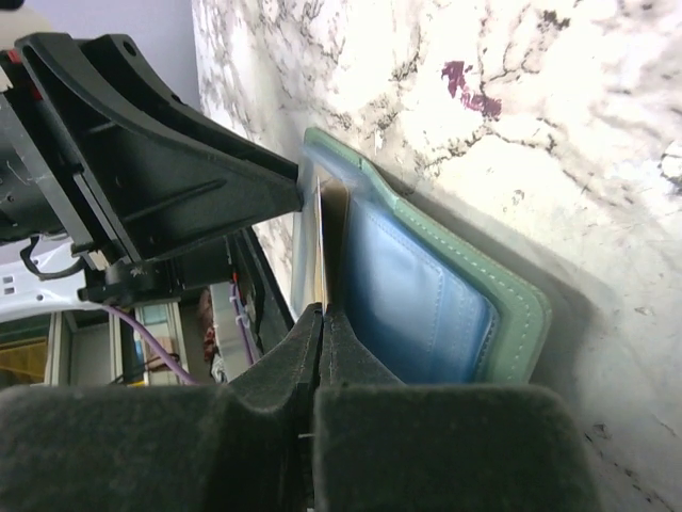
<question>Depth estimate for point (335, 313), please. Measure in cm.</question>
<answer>13.4 centimeters</answer>
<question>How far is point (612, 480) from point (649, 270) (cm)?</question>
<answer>4.8 centimeters</answer>
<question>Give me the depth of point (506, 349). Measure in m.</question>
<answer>0.094 meters</answer>
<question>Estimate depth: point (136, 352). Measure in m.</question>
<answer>2.426 meters</answer>
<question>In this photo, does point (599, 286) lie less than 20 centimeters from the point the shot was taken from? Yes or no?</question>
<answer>Yes</answer>
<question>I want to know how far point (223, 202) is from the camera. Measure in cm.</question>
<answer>19.8 centimeters</answer>
